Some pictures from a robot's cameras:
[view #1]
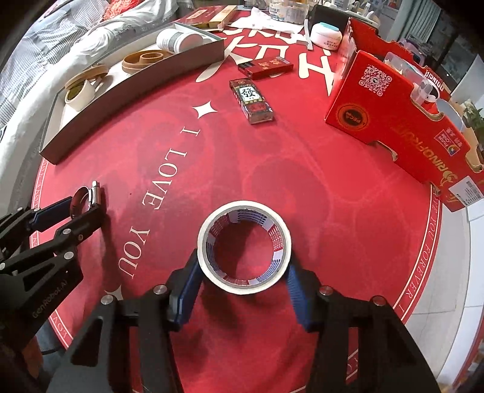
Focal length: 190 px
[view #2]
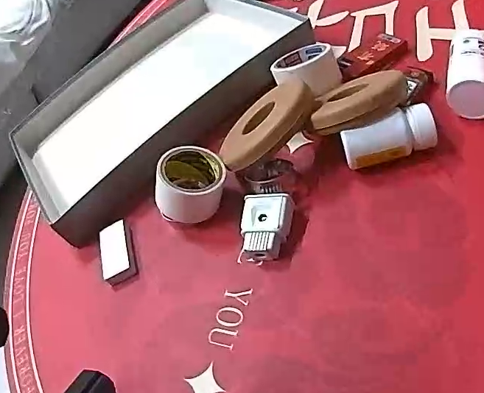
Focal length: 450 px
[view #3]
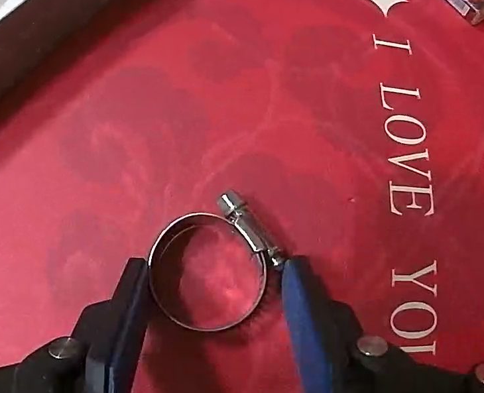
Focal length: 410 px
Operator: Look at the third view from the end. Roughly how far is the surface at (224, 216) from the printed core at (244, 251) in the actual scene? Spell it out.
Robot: Three centimetres
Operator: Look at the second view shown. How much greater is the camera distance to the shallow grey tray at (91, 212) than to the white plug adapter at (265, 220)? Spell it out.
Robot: Seven centimetres
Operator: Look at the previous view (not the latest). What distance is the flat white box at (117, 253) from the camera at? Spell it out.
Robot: Thirty-three centimetres
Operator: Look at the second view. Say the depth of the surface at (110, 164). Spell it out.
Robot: Forty-two centimetres
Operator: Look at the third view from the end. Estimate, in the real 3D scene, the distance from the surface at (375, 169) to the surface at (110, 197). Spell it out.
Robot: Twenty-six centimetres
